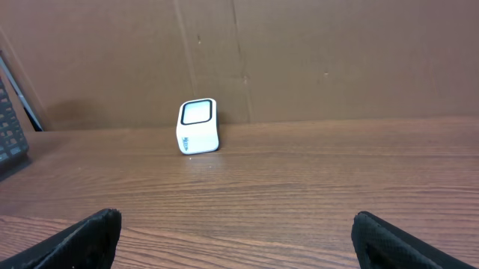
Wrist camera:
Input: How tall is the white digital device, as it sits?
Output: 87 millimetres
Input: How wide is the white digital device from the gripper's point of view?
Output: 91 millimetres
